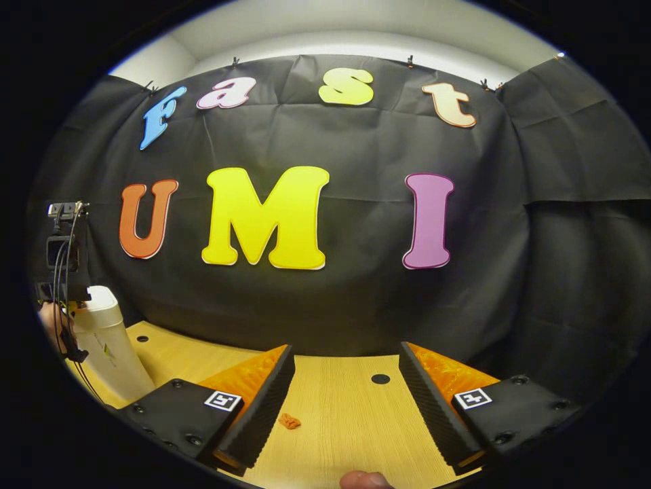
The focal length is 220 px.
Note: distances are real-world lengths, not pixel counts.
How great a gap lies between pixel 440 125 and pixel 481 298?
2.243ft

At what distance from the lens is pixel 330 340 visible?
1.954 ft

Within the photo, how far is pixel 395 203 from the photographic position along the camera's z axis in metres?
0.539

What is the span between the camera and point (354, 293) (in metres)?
0.554

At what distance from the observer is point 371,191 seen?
547mm

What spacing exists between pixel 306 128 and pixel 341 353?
802 mm

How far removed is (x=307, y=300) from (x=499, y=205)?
70.4cm

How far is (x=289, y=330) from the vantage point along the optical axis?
0.586 m

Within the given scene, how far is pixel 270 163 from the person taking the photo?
0.555 meters

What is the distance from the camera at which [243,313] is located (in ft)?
1.877

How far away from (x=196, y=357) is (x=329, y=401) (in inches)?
17.46

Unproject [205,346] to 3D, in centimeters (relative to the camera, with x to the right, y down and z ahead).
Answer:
(-43.2, 39.4, 59.3)

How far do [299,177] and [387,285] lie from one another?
40.2cm

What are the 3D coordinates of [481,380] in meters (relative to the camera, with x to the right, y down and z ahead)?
(0.075, 0.077, 0.065)

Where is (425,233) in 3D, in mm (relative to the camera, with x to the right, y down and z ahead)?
(266, -36, 533)

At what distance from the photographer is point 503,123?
543mm

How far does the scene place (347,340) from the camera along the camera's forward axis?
1.953 ft

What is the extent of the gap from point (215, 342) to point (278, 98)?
985mm
